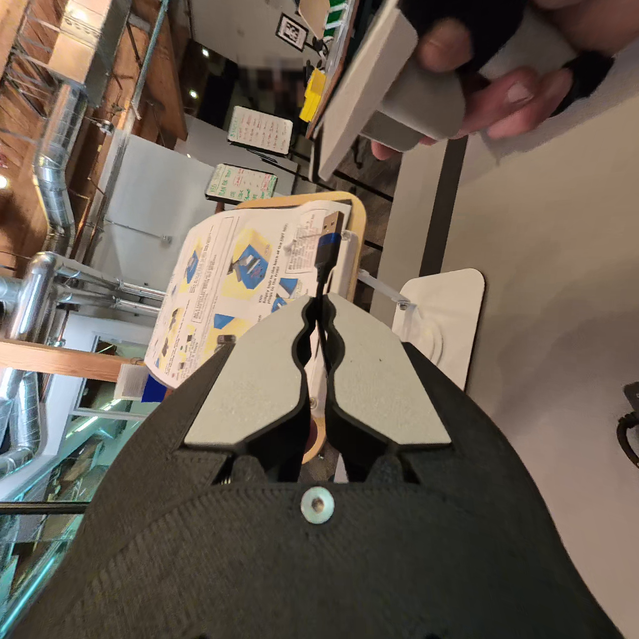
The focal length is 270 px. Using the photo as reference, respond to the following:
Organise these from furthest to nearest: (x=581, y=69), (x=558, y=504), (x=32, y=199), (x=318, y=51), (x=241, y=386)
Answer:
(x=32, y=199)
(x=318, y=51)
(x=558, y=504)
(x=581, y=69)
(x=241, y=386)

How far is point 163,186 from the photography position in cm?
407.9

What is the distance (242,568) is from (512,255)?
36.8 cm

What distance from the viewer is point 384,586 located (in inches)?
1.57

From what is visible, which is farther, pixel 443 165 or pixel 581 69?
pixel 443 165

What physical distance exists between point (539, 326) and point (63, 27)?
4.07m

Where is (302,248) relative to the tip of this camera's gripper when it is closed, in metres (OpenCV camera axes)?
(-0.023, -0.080, 0.199)

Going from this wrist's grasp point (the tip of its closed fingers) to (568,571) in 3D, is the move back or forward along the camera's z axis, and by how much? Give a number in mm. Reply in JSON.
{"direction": "back", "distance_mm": 98}

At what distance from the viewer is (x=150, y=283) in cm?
399.9

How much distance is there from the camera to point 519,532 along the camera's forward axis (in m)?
0.05

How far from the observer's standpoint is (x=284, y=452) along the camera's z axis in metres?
0.07

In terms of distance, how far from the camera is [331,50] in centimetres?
220.2

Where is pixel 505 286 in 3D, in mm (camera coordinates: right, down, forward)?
(211, -37, 304)

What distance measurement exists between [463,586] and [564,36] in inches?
9.15

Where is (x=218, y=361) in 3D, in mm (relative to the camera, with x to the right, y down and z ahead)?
(-33, 14, 86)

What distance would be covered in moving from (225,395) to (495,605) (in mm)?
66

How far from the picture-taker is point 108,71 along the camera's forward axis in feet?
8.74

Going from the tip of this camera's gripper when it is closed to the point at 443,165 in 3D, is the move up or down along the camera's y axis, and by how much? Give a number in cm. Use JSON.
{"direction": "up", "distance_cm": 25.3}

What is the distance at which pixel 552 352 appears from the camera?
24.6 cm

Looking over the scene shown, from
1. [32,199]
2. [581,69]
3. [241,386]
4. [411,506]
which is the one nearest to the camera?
[411,506]

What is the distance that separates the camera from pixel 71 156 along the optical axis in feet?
10.18

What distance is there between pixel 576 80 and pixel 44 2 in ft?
16.43

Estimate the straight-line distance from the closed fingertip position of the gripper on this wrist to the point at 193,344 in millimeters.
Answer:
313

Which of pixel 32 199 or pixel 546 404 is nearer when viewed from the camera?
pixel 546 404

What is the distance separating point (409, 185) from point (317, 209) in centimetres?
31.2

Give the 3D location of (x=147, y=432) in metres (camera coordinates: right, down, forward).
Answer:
(-0.042, 0.028, 0.066)

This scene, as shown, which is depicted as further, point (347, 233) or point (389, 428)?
point (347, 233)
